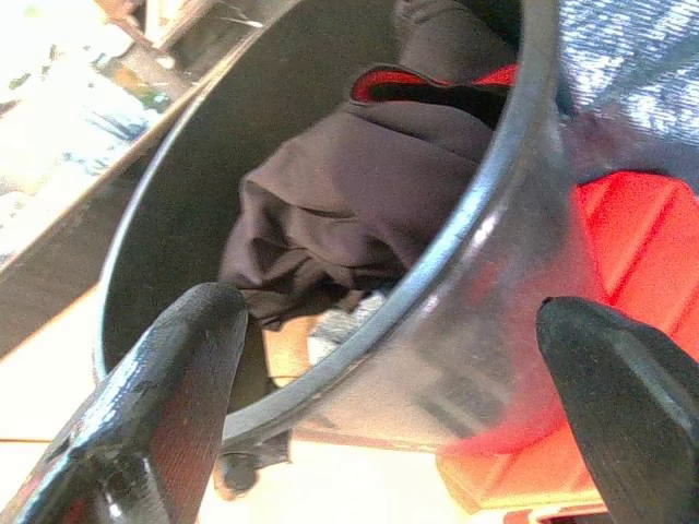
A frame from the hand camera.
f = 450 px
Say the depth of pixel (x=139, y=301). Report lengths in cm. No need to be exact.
Around 29cm
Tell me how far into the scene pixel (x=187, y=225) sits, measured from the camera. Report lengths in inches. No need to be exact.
Around 14in
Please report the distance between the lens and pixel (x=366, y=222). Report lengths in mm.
Around 204mm
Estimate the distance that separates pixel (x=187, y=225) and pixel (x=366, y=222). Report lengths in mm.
Around 195mm
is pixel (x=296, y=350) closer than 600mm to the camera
Yes
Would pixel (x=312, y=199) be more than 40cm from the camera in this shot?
No
